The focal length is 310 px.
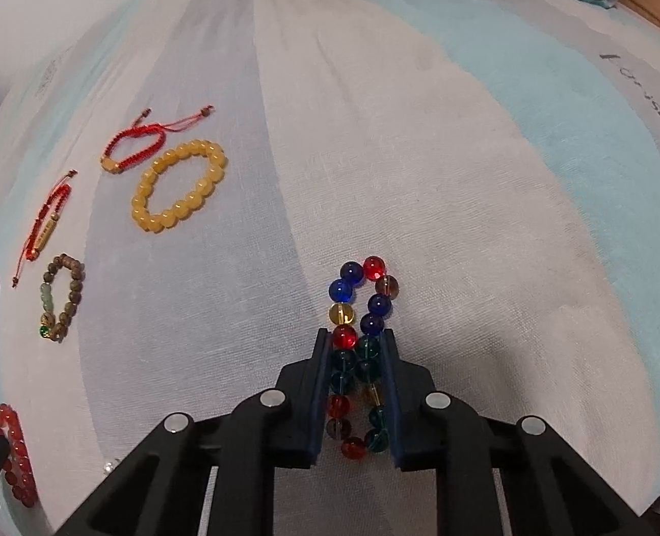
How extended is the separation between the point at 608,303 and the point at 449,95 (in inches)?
6.21

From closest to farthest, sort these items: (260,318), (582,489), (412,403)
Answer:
(582,489), (412,403), (260,318)

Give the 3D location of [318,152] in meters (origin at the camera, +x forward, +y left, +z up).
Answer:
(0.166, 0.007, 0.064)

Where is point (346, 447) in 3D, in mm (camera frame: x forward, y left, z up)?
(105, -5, -68)

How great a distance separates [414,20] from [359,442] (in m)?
0.347

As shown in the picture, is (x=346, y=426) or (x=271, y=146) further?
(x=271, y=146)

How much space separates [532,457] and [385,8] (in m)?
0.394

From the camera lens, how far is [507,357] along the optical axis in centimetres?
11.0

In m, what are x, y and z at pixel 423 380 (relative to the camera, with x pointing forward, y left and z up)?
(0.086, -0.027, -0.033)

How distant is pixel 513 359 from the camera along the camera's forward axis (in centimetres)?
10.9

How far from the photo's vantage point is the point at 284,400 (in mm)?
77

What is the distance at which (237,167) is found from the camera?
0.171 meters

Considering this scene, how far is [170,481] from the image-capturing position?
0.162 feet

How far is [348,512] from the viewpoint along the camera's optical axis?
0.320ft

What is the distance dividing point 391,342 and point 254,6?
48.7 centimetres

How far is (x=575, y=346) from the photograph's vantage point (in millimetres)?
104

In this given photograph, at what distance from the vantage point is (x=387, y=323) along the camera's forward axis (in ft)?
0.409

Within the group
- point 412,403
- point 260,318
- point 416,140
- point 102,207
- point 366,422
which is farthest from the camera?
point 102,207

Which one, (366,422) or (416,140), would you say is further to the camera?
(416,140)

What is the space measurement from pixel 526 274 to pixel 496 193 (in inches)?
1.76

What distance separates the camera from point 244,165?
0.171 meters

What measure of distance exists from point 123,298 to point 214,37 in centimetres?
33.2

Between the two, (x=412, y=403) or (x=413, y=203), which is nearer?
(x=412, y=403)
